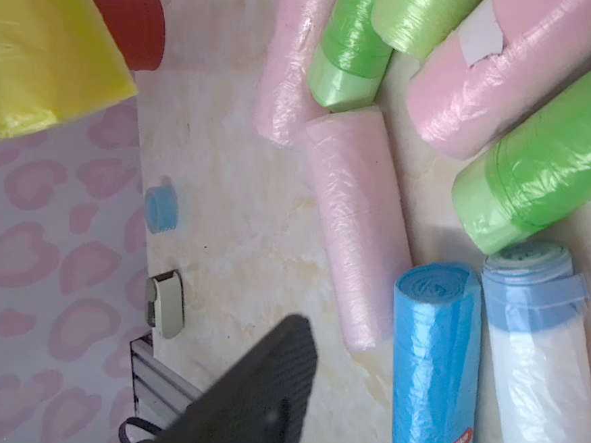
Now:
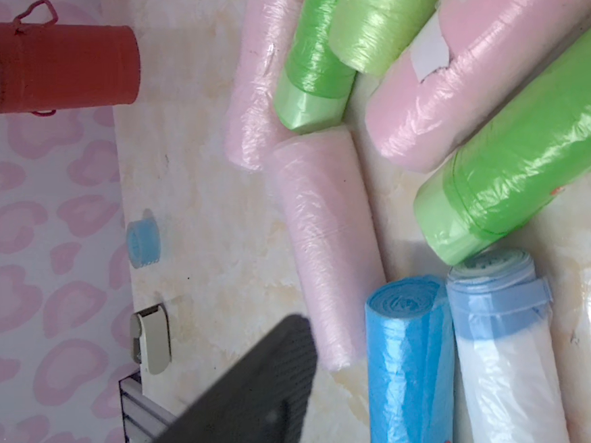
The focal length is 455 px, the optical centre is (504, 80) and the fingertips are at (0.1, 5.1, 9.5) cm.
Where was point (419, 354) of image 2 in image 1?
[448, 340]
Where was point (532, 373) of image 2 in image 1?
[567, 369]
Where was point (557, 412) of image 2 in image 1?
[588, 409]
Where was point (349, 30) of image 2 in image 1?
[394, 9]
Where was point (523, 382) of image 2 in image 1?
[557, 377]
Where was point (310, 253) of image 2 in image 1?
[340, 232]
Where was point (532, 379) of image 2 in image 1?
[566, 375]
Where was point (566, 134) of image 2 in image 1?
out of view
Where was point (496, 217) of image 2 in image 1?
[539, 210]
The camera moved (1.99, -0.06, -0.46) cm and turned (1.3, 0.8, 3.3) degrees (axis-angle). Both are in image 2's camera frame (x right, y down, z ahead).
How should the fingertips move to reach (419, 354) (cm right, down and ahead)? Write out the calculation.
Match in image 1: (448, 340)
Lens distortion: small
Corrected for the turn = (448, 340) rotated by (-1.3, -0.8, -3.3) degrees = (456, 357)
Shift in x = 456 - 419 = 37 px
Pixels from centre = 456 - 504 = -48 px
Depth = (focal length × move right - pixels from centre × move ahead) / shift = (455 × 1.99 - (-48) × (-0.46)) / 37 = (905.45 - 22.08) / 37 = 883.37 / 37 = 23.9 cm
Right of the camera ≈ -4.5 cm
Down from the camera ≈ 13.4 cm
Offset = (right, down, depth) - fingertips = (-4.5, 13.4, 23.9) - (0.1, 5.1, 9.5) = (-4.6, 8.3, 14.4) cm
Between the fingers? no
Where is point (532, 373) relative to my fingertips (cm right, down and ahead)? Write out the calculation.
Match in image 1: (567, 369)
Lens distortion: small
Corrected for the turn = (567, 369) rotated by (-1.3, -0.8, -3.3) degrees = (578, 379)
Shift in x = 578 - 532 = 46 px
Pixels from centre = 578 - 504 = 74 px
Depth = (focal length × move right - pixels from centre × move ahead) / shift = (455 × 1.99 - 74 × (-0.46)) / 46 = (905.45 - (-34.04)) / 46 = 939.49 / 46 = 20.4 cm
Right of the camera ≈ 1.3 cm
Down from the camera ≈ 12.3 cm
Offset = (right, down, depth) - fingertips = (1.3, 12.3, 20.4) - (0.1, 5.1, 9.5) = (1.2, 7.2, 10.9) cm
Between the fingers? no
